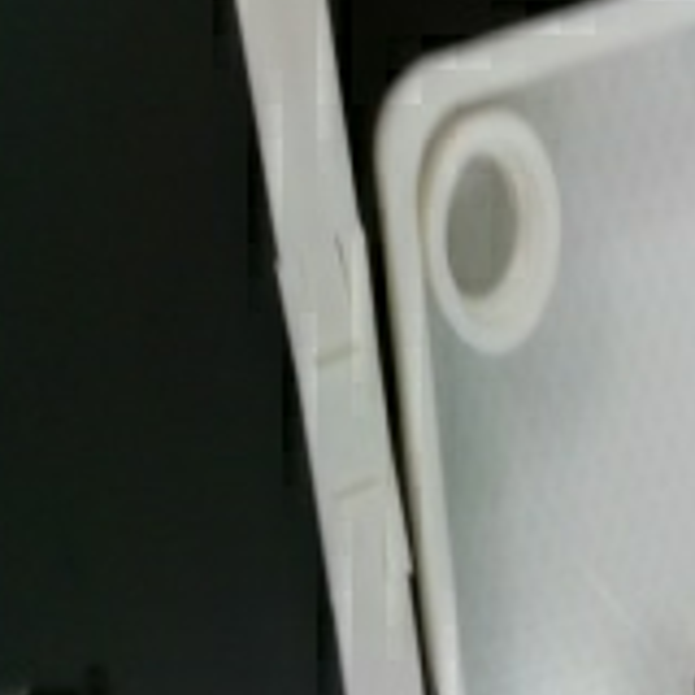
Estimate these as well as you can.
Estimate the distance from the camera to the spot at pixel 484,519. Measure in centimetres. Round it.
21
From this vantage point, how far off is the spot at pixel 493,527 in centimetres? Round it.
21
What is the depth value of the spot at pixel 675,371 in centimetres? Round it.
21
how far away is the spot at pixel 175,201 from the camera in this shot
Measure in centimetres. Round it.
20
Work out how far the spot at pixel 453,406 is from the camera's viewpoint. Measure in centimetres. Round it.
21
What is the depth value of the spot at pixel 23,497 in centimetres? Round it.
20
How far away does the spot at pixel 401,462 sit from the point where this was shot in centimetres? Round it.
19
